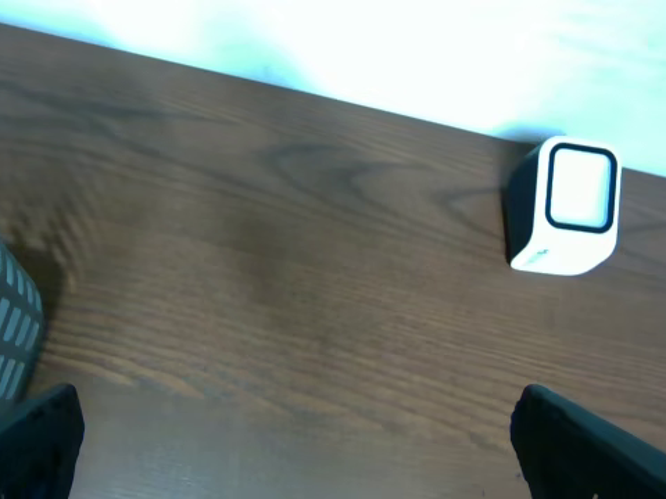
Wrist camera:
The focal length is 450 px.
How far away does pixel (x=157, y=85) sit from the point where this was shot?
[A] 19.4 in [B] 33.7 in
A

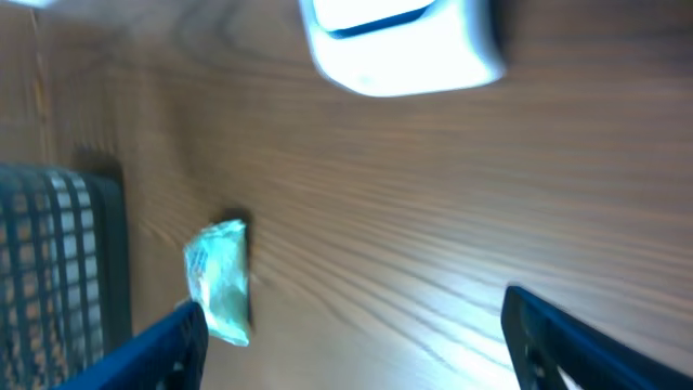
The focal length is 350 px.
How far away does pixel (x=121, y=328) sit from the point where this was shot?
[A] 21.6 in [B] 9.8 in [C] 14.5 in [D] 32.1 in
A

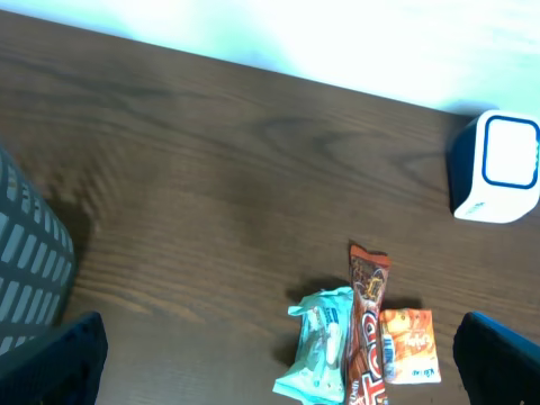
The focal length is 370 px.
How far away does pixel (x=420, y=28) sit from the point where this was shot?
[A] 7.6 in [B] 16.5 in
B

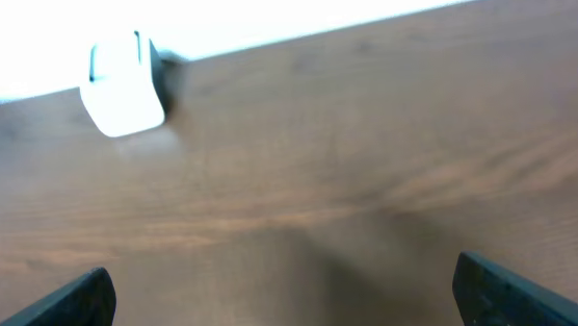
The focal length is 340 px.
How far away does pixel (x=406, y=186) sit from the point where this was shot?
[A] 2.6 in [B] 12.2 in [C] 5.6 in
B

